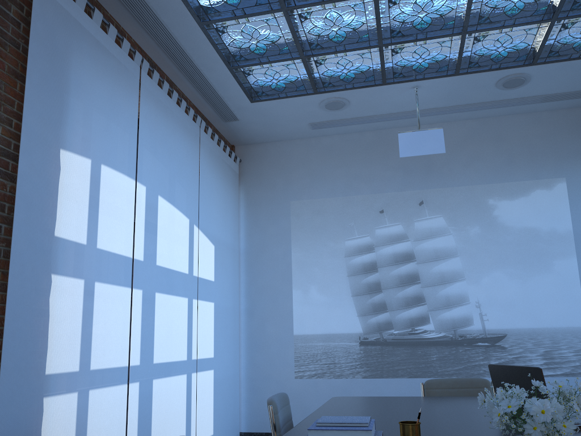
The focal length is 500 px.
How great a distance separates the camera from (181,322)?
499cm

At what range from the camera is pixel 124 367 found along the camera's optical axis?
394 cm

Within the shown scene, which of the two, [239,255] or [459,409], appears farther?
[239,255]

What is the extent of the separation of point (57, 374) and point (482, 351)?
4725 millimetres

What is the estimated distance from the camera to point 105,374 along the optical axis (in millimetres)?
3695

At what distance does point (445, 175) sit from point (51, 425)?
5238 millimetres

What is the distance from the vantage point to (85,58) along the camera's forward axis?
3717 millimetres

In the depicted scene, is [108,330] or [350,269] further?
[350,269]

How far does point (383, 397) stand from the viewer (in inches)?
146

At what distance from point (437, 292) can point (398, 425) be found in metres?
3.97

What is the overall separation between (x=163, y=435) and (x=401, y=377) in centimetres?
301

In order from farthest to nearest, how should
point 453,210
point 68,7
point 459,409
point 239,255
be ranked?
point 239,255
point 453,210
point 68,7
point 459,409

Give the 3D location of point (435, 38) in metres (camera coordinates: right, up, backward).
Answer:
(1.37, 1.89, -4.77)

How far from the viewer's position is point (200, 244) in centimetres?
559

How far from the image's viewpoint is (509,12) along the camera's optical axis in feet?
14.5

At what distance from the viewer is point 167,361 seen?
15.2 feet

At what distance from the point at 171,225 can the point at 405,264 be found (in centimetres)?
305

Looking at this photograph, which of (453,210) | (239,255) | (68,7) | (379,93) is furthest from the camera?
(239,255)

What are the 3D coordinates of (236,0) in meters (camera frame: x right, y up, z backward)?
(-0.45, 1.98, -4.18)

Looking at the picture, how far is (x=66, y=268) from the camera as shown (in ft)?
11.0

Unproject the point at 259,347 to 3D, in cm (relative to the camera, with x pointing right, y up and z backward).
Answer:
(-41, -144, -662)

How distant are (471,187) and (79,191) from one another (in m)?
4.76

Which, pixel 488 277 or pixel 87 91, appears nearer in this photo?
pixel 87 91
